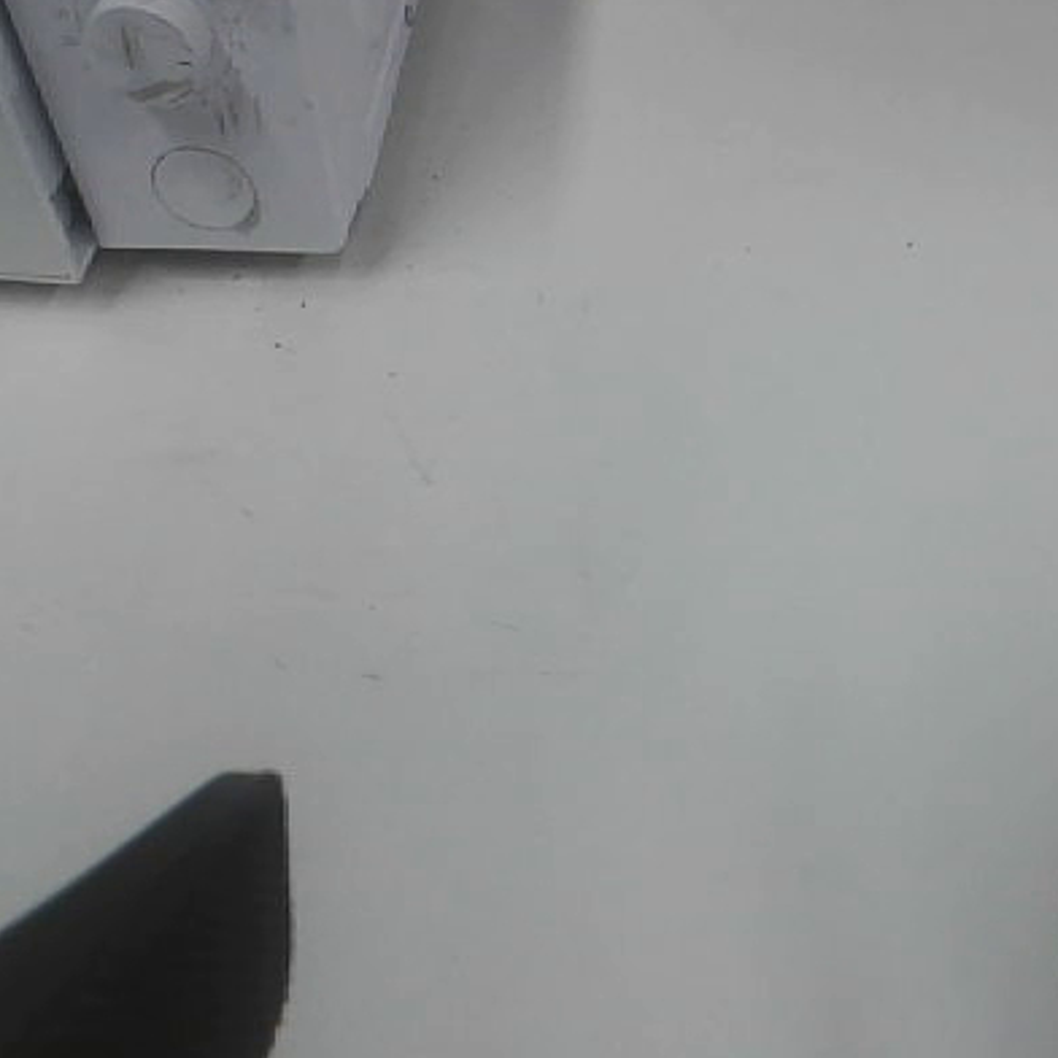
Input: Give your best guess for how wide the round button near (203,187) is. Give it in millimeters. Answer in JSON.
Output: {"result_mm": 36}
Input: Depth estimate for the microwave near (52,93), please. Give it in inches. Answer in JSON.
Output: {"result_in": 18.2}
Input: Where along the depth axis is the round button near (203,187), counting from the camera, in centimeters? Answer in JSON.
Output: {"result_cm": 49.2}
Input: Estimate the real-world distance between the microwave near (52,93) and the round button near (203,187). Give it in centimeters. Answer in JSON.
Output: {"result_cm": 5.6}
